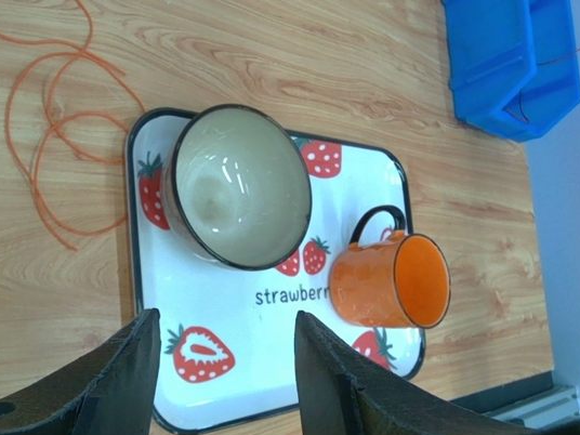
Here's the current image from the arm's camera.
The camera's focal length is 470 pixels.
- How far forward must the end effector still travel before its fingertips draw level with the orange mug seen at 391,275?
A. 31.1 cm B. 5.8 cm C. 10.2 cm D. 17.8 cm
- D.
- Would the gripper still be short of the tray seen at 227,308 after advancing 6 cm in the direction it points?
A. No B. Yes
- B.
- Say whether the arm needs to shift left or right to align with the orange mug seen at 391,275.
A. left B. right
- B.
